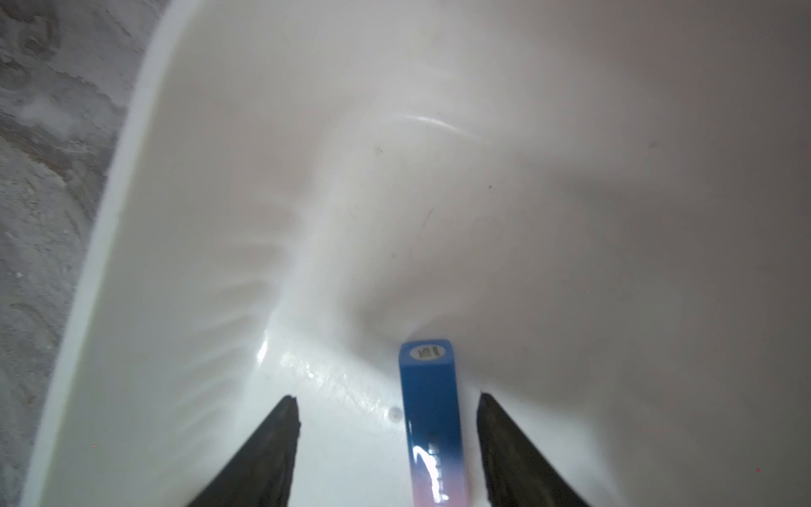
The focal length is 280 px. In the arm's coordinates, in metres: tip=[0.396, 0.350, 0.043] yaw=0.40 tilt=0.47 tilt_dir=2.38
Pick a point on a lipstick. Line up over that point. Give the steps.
Lipstick: pixel (435, 421)
Going straight down, the gripper lands at: (402, 379)
Gap right in the picture ≈ 0.015 m
Gap up in the picture ≈ -0.001 m
Picture right, in the arm's axes = (cos(yaw), sin(yaw)) = (cos(0.40), sin(0.40)) = (0.921, 0.389)
Picture up, in the arm's axes = (-sin(yaw), cos(yaw)) = (-0.389, 0.921)
Move = gap right × picture right + gap up × picture up = 0.015 × (0.921, 0.389) + (-0.001) × (-0.389, 0.921) = (0.014, 0.005) m
New position = tip + move = (0.396, 0.350) + (0.014, 0.005) = (0.410, 0.355) m
Length of the move = √(0.014² + 0.005²) = 0.015 m
Lined up already (within 0.02 m)? 0.015 < 0.02, so yes
